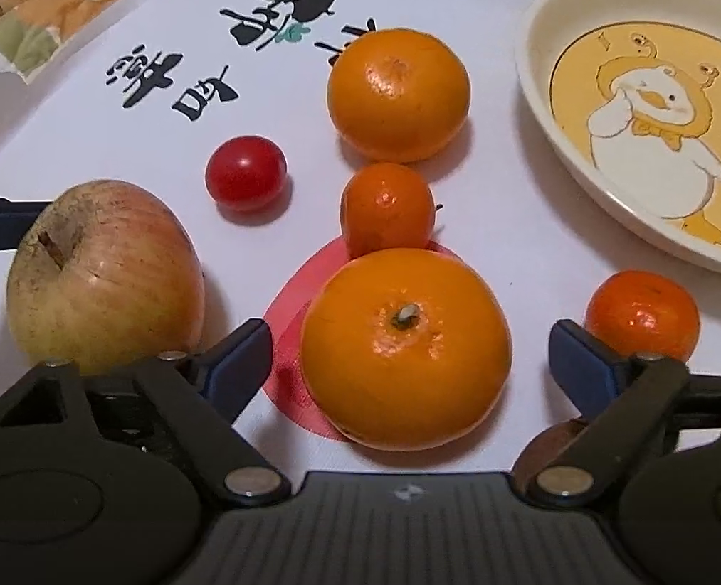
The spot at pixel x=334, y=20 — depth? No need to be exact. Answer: 28 centimeters
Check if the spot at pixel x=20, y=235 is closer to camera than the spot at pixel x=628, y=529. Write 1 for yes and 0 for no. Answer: 0
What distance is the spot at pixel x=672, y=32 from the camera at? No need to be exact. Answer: 24 centimeters
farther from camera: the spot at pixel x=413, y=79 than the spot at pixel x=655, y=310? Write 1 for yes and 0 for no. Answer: 1
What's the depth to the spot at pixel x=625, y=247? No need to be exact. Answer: 19 centimeters
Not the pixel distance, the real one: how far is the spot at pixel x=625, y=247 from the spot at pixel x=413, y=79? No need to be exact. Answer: 11 centimeters
